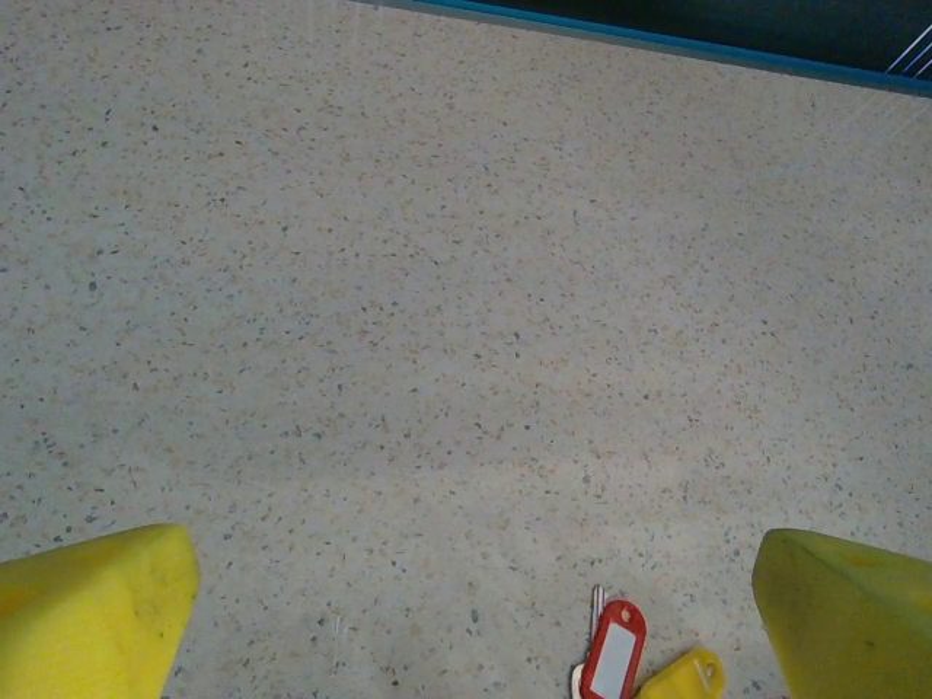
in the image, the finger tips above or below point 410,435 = below
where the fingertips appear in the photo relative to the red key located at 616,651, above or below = above
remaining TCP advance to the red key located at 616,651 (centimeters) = 9.5
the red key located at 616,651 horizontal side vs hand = right
